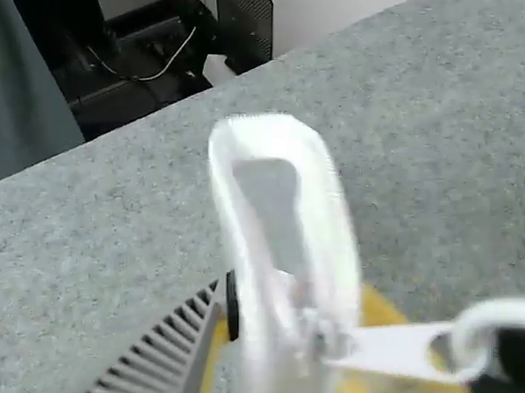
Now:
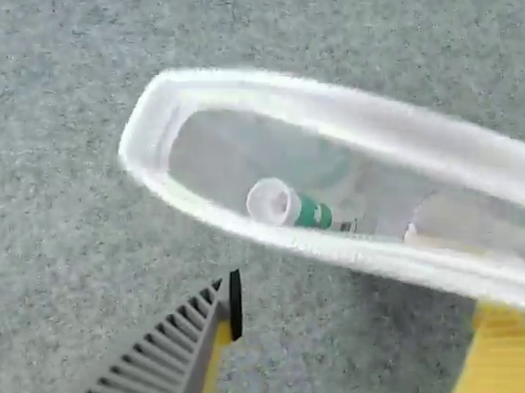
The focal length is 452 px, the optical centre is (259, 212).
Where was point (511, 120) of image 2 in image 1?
[455, 213]
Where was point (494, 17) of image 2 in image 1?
[404, 116]
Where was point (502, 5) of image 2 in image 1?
[409, 103]
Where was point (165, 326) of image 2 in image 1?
on the gripper
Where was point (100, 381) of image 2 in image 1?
on the gripper
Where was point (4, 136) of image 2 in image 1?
out of view
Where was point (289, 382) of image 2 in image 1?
out of view
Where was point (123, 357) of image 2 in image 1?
on the gripper
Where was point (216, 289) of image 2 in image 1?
on the gripper
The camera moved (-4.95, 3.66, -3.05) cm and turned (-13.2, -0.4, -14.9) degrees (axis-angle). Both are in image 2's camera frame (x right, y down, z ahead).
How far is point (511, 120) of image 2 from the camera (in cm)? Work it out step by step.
Match in image 1: (455, 213)
Lens distortion: small
With the camera's turn undone = (455, 213) rotated by (13.2, 0.4, 14.9) degrees = (468, 161)
Parallax in x = 468 - 511 = -43 px
Pixels from centre = 468 - 259 = 209 px
Depth = (focal length × move right - pixels from centre × move ahead) / parallax = (452 × (-4.95) - 209 × (-3.05)) / (-43) = (-2237.4 - (-637.45)) / (-43) = -1599.95 / (-43) = 37.2 cm
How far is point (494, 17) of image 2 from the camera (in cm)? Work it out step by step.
Match in image 1: (404, 116)
Lens distortion: small
With the camera's turn undone = (404, 116) rotated by (13.2, 0.4, 14.9) degrees = (453, 46)
Parallax in x = 453 - 494 = -41 px
Pixels from centre = 453 - 259 = 194 px
Depth = (focal length × move right - pixels from centre × move ahead) / parallax = (452 × (-4.95) - 194 × (-3.05)) / (-41) = (-2237.4 - (-591.7)) / (-41) = -1645.7 / (-41) = 40.1 cm
